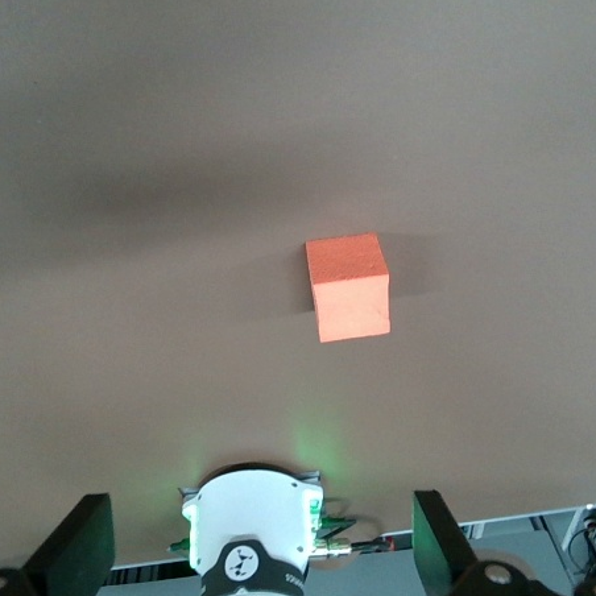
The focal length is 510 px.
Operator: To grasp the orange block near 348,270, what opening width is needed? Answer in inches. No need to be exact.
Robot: It's about 2 in across.
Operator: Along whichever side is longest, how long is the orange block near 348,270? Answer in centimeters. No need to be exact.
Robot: I'd say 8 cm.
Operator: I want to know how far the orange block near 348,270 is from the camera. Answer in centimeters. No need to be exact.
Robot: Looks like 40 cm.
